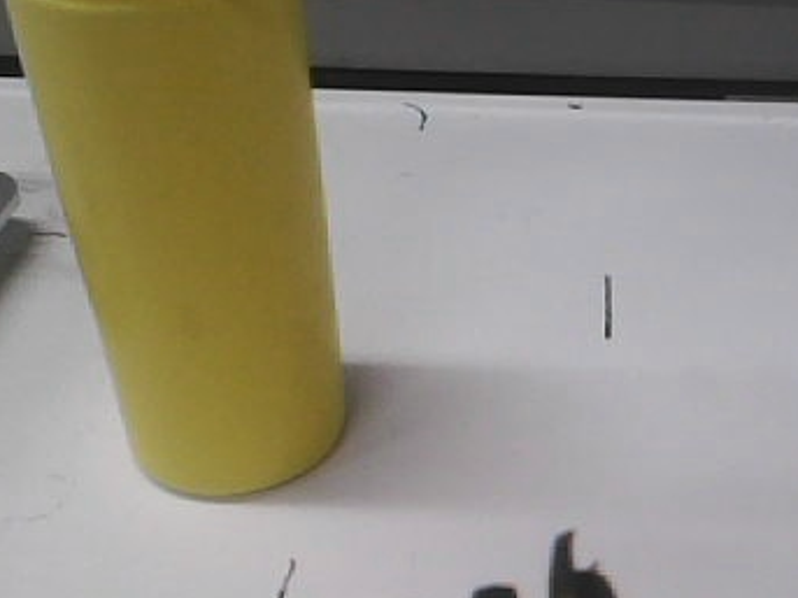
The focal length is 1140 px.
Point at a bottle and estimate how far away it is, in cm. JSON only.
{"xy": [189, 178], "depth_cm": 25.8}
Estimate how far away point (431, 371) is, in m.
0.368
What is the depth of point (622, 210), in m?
0.449
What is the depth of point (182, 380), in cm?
29.5
